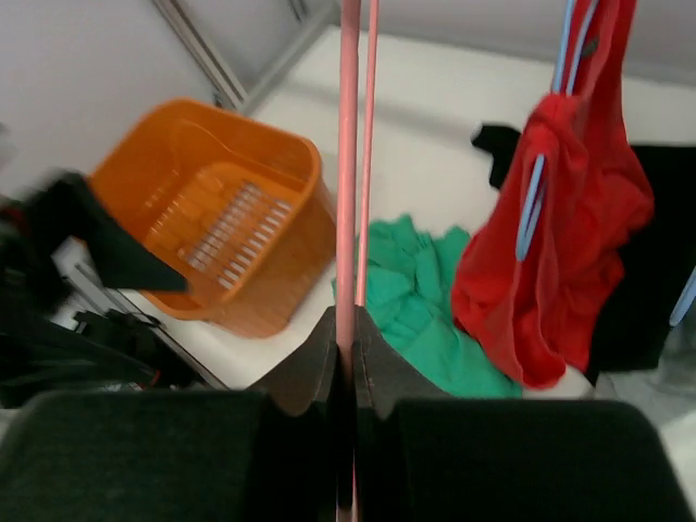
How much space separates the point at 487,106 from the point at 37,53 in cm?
70.2

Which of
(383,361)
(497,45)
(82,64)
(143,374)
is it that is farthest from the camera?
(497,45)

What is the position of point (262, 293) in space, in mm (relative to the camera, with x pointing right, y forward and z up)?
(-105, 516, -32)

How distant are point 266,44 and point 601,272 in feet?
2.73

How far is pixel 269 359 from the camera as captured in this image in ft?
1.99

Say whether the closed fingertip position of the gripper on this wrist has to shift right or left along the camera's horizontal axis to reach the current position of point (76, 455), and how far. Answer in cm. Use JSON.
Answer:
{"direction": "left", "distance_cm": 1.9}

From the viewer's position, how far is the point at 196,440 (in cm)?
3.2

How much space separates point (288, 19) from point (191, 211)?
526mm

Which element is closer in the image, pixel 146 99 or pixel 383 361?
pixel 383 361

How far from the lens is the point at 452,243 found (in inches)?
22.82

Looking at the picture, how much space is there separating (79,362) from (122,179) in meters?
0.52

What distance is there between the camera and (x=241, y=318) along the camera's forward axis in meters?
0.52

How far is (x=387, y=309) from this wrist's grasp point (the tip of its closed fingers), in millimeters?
404

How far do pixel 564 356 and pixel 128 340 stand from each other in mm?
547

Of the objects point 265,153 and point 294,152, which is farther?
point 265,153

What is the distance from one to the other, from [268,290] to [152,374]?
0.25 meters

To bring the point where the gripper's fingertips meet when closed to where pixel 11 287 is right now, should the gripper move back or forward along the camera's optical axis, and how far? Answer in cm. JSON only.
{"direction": "forward", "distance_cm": 8.8}

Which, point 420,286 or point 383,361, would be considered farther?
point 420,286

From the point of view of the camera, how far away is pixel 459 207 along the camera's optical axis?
621 millimetres

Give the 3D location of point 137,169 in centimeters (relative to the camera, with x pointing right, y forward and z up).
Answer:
(-35.4, 70.5, 16.3)

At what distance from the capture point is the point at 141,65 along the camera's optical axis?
2.467ft

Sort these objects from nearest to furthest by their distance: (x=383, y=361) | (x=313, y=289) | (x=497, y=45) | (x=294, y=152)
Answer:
(x=383, y=361) → (x=294, y=152) → (x=313, y=289) → (x=497, y=45)

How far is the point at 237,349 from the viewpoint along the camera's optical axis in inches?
24.75

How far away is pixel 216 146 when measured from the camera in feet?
2.45

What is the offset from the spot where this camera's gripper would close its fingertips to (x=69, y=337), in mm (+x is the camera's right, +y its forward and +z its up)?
(-168, 104, -25)

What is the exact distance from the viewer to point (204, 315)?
471mm

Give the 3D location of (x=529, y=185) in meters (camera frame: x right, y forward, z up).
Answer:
(0.095, 0.222, 0.043)
